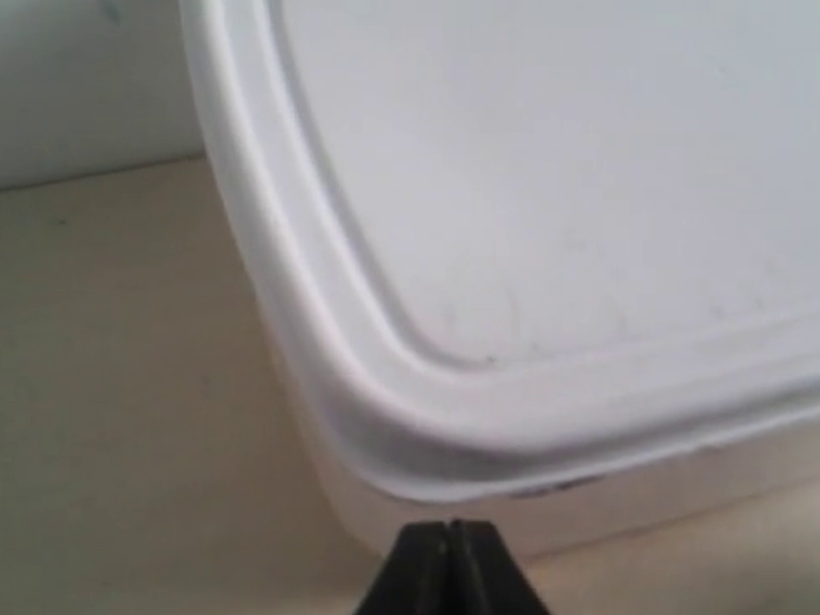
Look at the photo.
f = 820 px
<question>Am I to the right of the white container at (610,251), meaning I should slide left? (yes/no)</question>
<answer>no</answer>
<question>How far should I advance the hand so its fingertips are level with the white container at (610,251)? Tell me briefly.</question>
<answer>Something like 2.4 cm.</answer>
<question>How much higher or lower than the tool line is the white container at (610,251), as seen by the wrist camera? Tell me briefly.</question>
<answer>Target offset 4.4 cm up.</answer>
